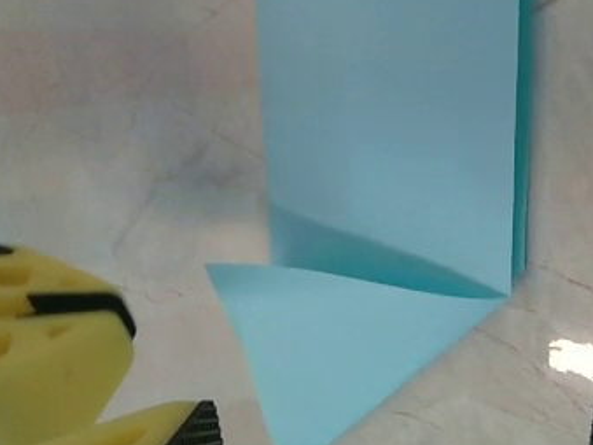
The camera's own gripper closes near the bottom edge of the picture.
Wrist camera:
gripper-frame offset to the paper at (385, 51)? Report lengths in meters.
0.00 m left / 0.02 m up / 0.10 m forward.
